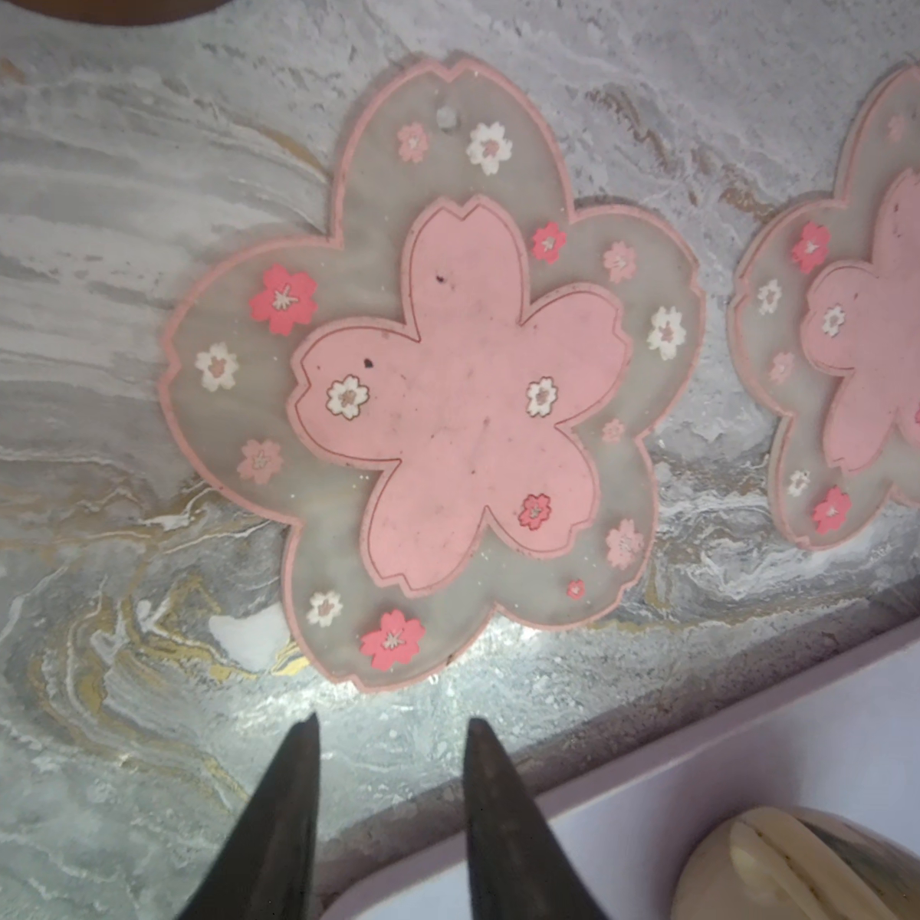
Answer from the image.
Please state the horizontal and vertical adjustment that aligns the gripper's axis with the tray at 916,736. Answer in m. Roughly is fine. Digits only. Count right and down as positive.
0.25, 0.13
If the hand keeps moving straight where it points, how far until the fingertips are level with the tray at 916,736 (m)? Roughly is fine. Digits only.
0.09
